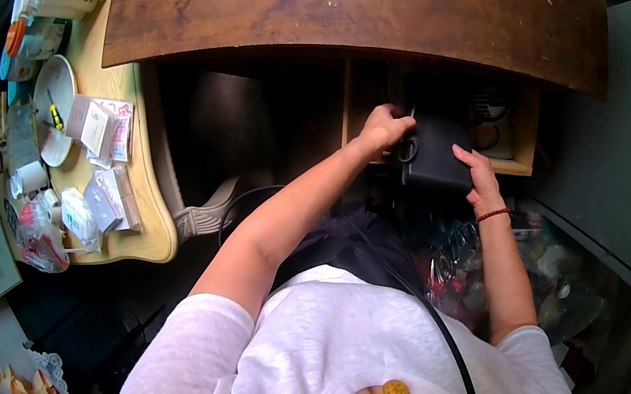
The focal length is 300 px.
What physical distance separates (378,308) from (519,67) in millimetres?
353

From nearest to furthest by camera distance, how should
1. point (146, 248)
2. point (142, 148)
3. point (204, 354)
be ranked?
point (204, 354) → point (142, 148) → point (146, 248)

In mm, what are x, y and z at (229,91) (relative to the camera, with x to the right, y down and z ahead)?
(-397, -467, 1255)

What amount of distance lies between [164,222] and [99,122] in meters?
0.28

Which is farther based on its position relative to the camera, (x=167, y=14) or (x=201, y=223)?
(x=201, y=223)

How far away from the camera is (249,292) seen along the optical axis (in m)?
0.27

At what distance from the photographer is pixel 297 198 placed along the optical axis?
0.35m

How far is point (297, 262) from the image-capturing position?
410 mm

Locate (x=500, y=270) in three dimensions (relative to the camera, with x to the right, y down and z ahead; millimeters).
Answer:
(266, 109, 366)

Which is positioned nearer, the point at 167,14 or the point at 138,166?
the point at 167,14

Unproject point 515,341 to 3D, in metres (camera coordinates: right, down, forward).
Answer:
(0.237, 0.179, 0.273)

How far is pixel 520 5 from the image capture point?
0.28 m

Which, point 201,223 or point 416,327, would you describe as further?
point 201,223

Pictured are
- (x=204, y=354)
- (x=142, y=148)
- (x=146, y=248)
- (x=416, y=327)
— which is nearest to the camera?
(x=204, y=354)

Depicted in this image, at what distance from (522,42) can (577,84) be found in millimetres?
112

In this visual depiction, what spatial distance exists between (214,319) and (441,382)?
193mm

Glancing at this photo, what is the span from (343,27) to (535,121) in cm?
42.8

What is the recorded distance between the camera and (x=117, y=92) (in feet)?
1.79

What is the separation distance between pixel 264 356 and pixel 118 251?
2.299 ft

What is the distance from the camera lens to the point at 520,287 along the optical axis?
34.4cm

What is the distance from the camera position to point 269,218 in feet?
1.10

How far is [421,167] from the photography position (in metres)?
0.45

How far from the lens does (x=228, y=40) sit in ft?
1.24
